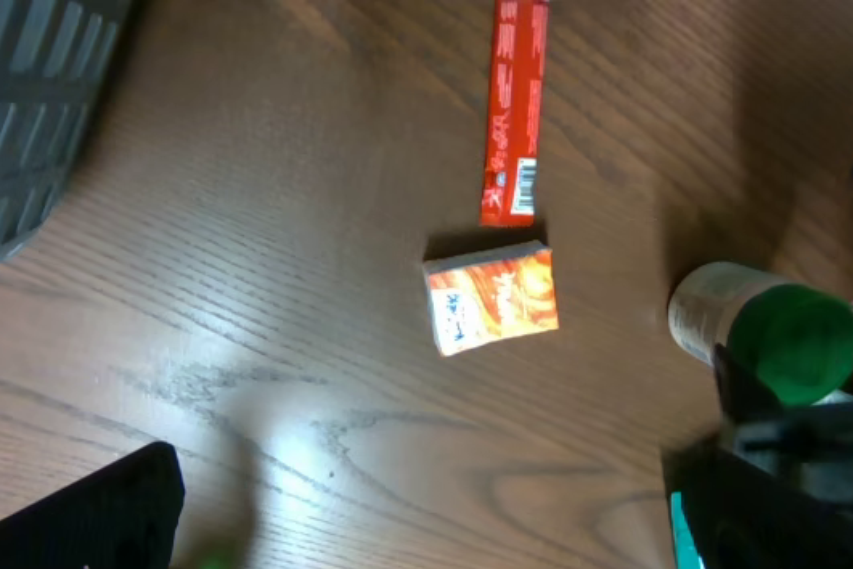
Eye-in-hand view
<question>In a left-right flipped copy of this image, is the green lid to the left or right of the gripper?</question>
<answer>Left.</answer>
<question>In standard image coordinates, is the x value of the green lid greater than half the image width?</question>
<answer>Yes.</answer>
